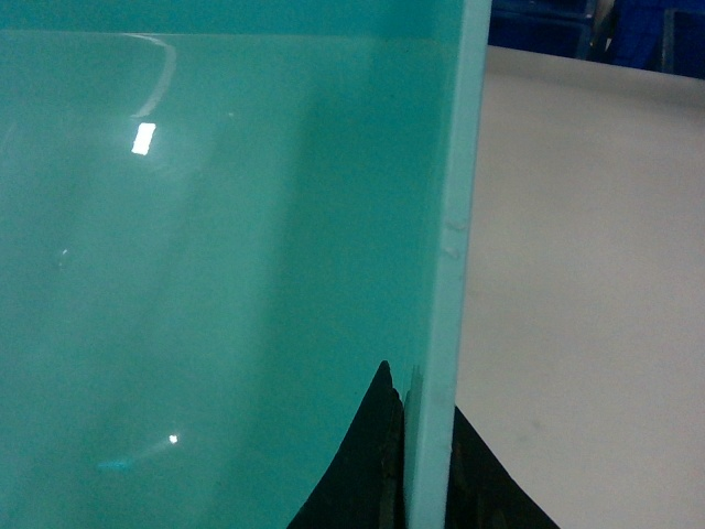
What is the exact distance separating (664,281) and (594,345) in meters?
0.067

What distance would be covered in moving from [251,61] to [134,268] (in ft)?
0.317

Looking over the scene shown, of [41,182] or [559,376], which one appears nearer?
[41,182]

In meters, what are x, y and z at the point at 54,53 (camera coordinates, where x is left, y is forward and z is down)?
(0.139, 0.200, -0.099)

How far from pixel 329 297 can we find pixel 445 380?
0.302 feet

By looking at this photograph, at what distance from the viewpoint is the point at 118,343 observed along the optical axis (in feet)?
0.549

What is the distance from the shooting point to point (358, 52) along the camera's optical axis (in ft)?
0.574

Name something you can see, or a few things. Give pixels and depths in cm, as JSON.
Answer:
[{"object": "flat white tabletop", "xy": [584, 277], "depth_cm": 28.9}]

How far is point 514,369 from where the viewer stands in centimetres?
26.5

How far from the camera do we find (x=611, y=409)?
251 mm

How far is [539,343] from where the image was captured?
0.271 metres

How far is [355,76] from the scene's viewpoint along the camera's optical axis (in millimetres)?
174

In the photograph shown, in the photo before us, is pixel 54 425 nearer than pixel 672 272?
Yes

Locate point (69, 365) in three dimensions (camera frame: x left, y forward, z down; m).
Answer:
(0.111, 0.168, 0.036)

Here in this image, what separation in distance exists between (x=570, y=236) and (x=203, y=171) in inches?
9.53

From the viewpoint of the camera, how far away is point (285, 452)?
0.487 ft

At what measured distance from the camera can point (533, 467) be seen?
0.242 metres
